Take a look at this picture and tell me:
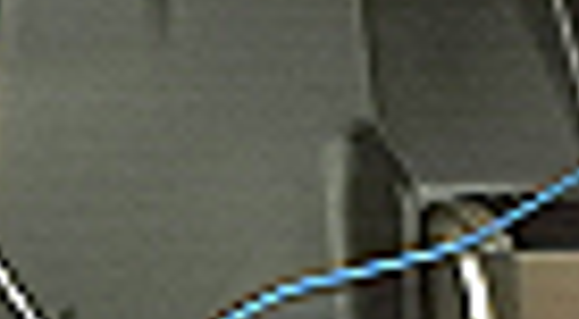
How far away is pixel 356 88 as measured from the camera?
0.469 meters

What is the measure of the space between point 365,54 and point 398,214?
10.5cm

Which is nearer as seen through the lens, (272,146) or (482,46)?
(272,146)

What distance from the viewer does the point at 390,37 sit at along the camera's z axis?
1.719 feet

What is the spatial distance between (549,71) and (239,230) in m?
0.280

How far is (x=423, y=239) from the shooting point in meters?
0.427

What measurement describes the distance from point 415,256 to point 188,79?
168mm

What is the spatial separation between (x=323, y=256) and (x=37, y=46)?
198mm

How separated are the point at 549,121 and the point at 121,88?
30.8 cm

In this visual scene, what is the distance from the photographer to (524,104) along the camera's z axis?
0.546 meters

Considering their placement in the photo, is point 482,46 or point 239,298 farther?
point 482,46

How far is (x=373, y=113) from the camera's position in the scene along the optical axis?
1.533 ft

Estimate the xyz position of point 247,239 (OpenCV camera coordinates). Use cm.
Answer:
(-2.3, 4.5, 43.1)

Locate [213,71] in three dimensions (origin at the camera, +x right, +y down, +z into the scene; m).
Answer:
(-0.044, -0.052, 0.452)

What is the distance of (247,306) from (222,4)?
181 millimetres

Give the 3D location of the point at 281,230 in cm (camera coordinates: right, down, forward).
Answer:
(-0.4, 4.0, 43.5)

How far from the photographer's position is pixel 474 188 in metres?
0.511

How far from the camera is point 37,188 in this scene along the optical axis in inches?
16.38

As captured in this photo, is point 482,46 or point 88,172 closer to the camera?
point 88,172

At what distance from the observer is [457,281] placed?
389mm

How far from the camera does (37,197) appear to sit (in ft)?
1.362
